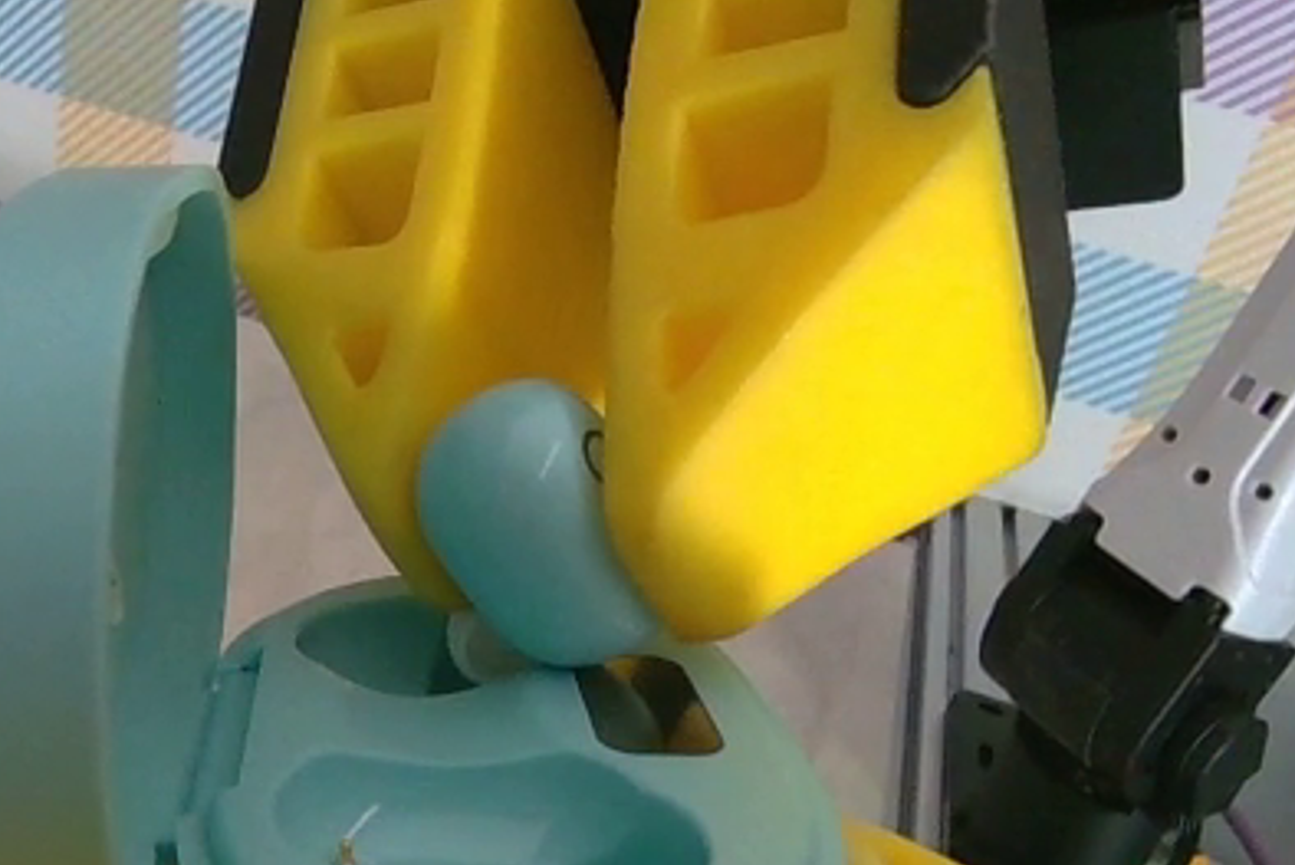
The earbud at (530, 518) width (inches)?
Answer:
0.5 inches.
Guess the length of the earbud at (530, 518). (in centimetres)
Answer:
1.9 centimetres.
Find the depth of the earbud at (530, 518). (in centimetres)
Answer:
8.3 centimetres.
